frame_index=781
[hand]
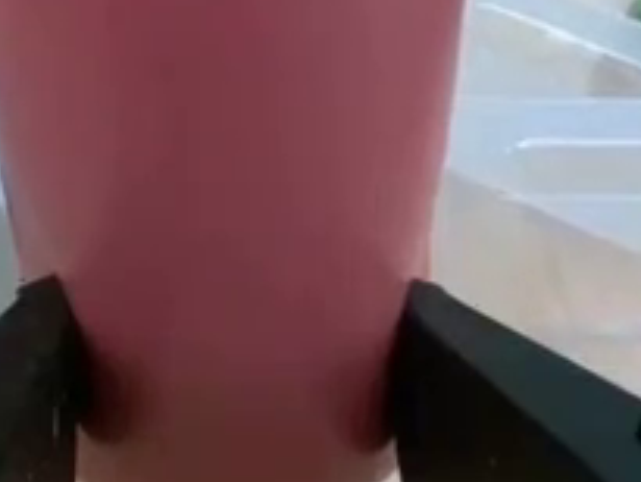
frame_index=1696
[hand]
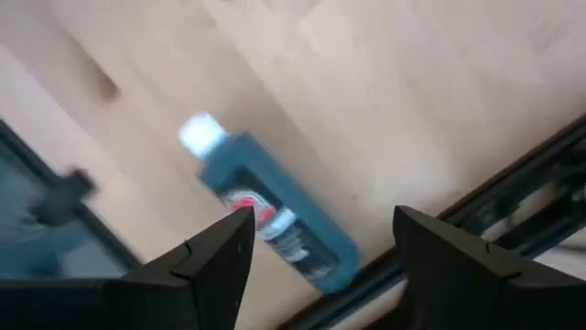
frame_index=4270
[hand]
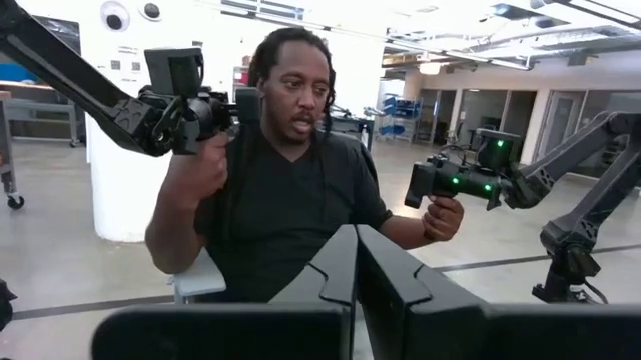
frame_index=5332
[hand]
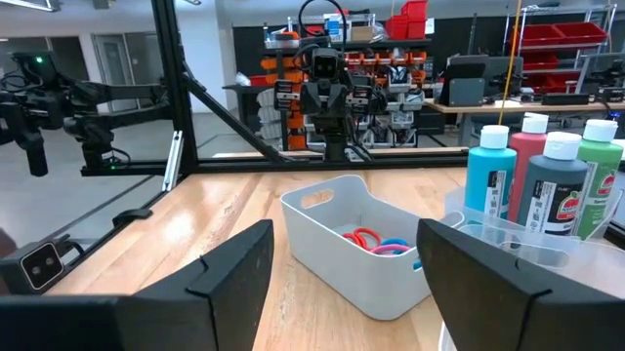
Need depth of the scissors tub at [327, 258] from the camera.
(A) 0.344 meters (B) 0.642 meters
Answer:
A
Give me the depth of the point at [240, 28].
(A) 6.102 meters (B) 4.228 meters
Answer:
B
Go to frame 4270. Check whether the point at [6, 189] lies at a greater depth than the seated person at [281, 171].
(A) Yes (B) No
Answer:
A
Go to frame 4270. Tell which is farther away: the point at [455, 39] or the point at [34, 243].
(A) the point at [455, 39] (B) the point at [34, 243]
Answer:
A
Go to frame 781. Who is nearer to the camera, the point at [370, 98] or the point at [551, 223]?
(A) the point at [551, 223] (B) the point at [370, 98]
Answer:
B
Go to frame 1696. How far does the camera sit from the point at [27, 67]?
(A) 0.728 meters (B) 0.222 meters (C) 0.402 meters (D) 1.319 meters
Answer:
B
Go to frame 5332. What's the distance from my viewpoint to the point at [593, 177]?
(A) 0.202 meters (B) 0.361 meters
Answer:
B
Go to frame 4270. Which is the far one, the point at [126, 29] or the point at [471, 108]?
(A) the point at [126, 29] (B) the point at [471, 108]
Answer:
B
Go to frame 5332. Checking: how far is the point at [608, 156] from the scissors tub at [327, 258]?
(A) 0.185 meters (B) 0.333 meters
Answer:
B
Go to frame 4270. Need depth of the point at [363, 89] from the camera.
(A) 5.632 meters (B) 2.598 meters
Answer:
A
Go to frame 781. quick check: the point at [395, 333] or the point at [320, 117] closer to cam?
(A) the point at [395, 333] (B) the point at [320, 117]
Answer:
B
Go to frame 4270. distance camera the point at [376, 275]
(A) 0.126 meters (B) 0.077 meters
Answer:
B
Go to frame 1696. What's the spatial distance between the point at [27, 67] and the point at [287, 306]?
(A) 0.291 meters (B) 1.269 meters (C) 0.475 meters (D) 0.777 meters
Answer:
A
